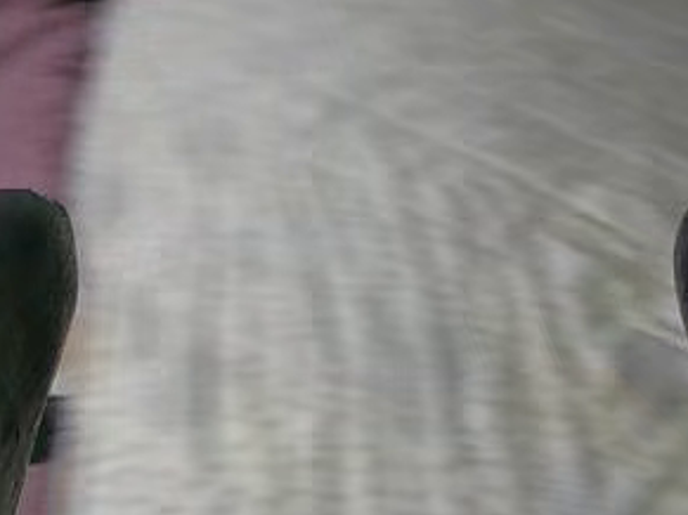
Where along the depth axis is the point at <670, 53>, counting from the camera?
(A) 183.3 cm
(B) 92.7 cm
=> (B)
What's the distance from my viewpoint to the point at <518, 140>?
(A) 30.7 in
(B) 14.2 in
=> (A)
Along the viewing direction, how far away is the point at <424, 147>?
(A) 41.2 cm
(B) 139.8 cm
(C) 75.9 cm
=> (C)
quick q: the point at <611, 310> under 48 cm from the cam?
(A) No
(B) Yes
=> (A)
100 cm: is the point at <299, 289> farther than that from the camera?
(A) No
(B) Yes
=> (A)
